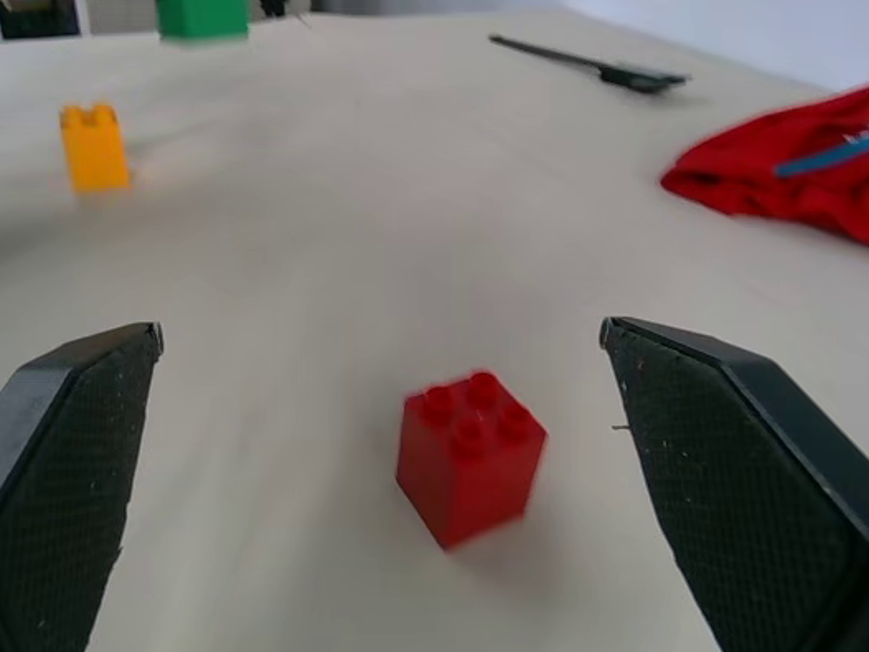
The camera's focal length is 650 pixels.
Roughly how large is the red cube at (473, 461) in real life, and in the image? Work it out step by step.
Physical size ≈ 4.6 cm
Edge pixels: (438, 384), (502, 524)
Apparent size = √((502 - 438)² + (524 - 384)²) = 154 px
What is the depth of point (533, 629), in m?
0.17
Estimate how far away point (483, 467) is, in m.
0.17
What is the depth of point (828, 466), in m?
0.06
